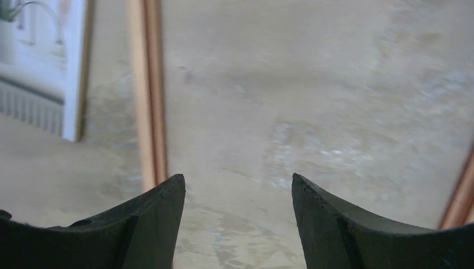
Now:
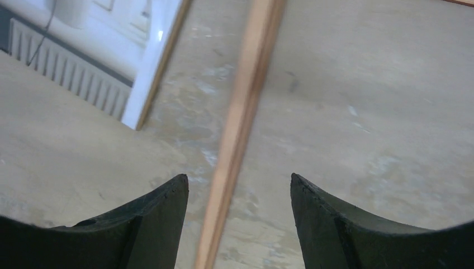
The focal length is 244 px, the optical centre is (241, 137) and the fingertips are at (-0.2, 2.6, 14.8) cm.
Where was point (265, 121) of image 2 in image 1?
[174, 113]
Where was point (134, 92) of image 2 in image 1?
[67, 109]
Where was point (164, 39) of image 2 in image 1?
[78, 59]
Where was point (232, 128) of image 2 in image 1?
[144, 126]
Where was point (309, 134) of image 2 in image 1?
[213, 117]
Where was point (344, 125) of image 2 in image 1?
[237, 103]
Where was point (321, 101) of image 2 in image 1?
[213, 86]
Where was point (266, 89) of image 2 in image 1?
[167, 85]
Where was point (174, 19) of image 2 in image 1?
[81, 41]
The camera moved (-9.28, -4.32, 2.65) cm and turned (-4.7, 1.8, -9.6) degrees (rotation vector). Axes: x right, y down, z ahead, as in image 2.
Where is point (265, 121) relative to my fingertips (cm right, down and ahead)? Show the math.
Same point in image 1: (174, 113)
Lens distortion: small
Corrected for the turn = (174, 113) rotated by (4.7, -1.8, 9.6) degrees = (172, 81)
Disparity in x = 172 − 265 = -93 px
Pixels from centre = 172 − 241 = -69 px
Depth = (focal length × move right − pixels from centre × move ahead) ÷ disparity = (244 × (-9.28) − (-69) × 2.65) ÷ (-93) = (-2264.32 − (-182.85)) ÷ (-93) = -2081.47 ÷ (-93) = 22.4 cm
Right of the camera = (x − centre x) × depth ÷ focal length = (265 − 241) × 22.4 ÷ 244 = 2.2 cm
Down from the camera = (y − centre y) × depth ÷ focal length = (121 − 137) × 22.4 ÷ 244 = -1.5 cm
Offset = (right, down, depth) − fingertips = (2.2, -1.5, 22.4) − (-0.2, 2.6, 14.8) = (2.4, -4.1, 7.6) cm
If I closed now, would that point be between the fingertips? no
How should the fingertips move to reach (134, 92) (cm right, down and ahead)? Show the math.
Same point in image 1: (67, 109)
Lens distortion: small
Corrected for the turn = (67, 109) rotated by (4.7, -1.8, 9.6) degrees = (61, 57)
Disparity in x = 61 − 134 = -73 px
Pixels from centre = 61 − 241 = -180 px
Depth = (focal length × move right − pixels from centre × move ahead) ÷ disparity = (244 × (-9.28) − (-180) × 2.65) ÷ (-73) = (-2264.32 − (-477)) ÷ (-73) = -1787.32 ÷ (-73) = 24.5 cm
Right of the camera = (x − centre x) × depth ÷ focal length = (134 − 241) × 24.5 ÷ 244 = -10.7 cm
Down from the camera = (y − centre y) × depth ÷ focal length = (92 − 137) × 24.5 ÷ 244 = -4.5 cm
Offset = (right, down, depth) − fingertips = (-10.7, -4.5, 24.5) − (-0.2, 2.6, 14.8) = (-10.5, -7.1, 9.7) cm
If I closed now, would that point be between the fingertips? no
